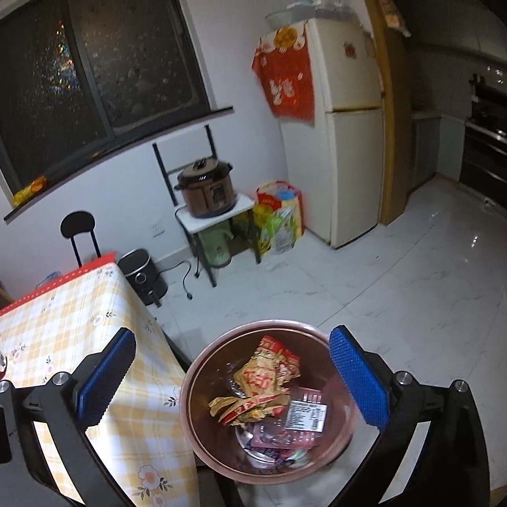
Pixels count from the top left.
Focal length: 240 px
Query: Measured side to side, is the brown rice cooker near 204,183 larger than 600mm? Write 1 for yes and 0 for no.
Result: 0
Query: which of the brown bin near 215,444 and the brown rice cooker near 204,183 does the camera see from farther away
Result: brown rice cooker
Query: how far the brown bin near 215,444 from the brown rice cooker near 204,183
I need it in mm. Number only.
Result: 1030
